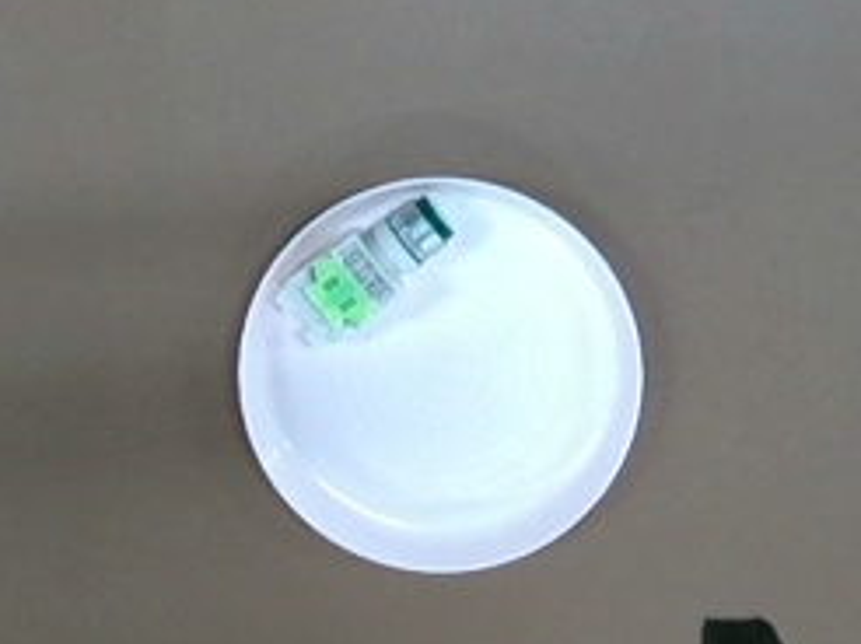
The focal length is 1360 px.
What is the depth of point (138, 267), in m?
0.636
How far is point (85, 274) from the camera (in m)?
0.638
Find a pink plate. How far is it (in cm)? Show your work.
Location: (474, 446)
Endpoints: (236, 376), (645, 376)
Size in the image = 645 − 236 = 409 px
Actual size ≈ 18.7 cm
Distance = focal length × actual size / size in the image = 1360 × 18.7 / 409 = 62.2 cm
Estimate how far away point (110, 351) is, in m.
0.641
